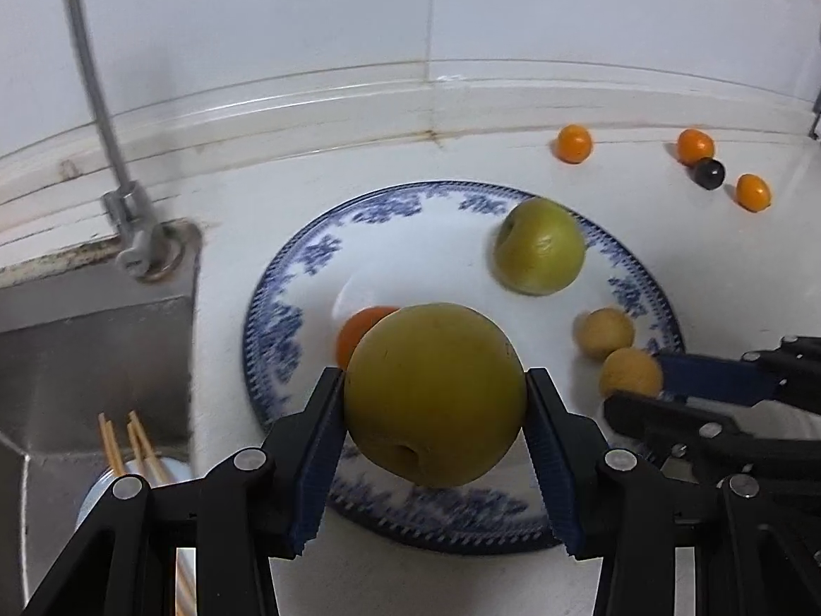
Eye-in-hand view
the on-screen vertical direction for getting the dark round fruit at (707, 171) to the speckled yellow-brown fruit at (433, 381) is down
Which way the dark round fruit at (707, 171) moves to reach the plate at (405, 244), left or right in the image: left.
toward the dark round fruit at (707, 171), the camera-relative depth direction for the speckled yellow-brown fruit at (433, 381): farther
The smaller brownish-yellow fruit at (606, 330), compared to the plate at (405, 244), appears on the right side in the image.
